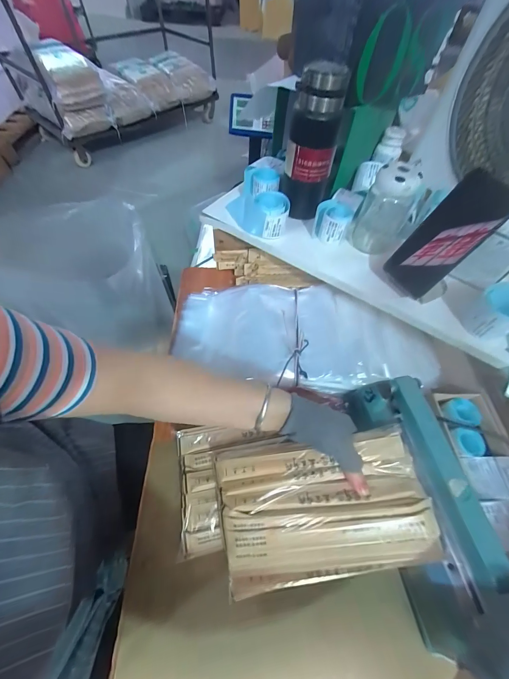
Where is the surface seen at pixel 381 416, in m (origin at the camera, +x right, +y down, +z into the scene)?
(0.181, 0.110, 0.393)

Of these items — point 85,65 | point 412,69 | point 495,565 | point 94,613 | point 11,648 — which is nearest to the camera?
point 11,648

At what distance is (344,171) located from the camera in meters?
0.543

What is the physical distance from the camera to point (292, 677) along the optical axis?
1.178ft

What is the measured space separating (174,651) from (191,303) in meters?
0.551

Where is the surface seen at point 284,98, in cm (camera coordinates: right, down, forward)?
(5.3, -43.0, 49.4)

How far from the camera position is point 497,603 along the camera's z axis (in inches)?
9.69

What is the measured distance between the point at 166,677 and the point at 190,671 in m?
0.034

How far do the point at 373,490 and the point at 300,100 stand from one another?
548 millimetres

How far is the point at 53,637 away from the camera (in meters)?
0.204

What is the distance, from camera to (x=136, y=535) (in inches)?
14.72

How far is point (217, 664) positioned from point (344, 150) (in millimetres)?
829

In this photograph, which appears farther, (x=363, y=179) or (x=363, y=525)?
(x=363, y=179)

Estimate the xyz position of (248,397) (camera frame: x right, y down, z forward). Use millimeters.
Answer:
(-7, 69, 331)

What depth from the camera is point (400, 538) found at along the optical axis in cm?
29.7

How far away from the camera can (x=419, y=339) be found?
47.9 centimetres

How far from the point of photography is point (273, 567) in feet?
0.992

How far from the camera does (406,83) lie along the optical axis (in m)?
0.442

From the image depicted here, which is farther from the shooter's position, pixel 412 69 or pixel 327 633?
pixel 412 69

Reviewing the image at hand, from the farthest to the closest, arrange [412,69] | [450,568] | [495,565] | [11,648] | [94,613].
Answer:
[412,69]
[94,613]
[450,568]
[495,565]
[11,648]

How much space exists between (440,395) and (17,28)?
7.560ft

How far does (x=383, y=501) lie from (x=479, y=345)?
10.57 inches

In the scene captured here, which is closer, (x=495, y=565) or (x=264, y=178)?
(x=495, y=565)
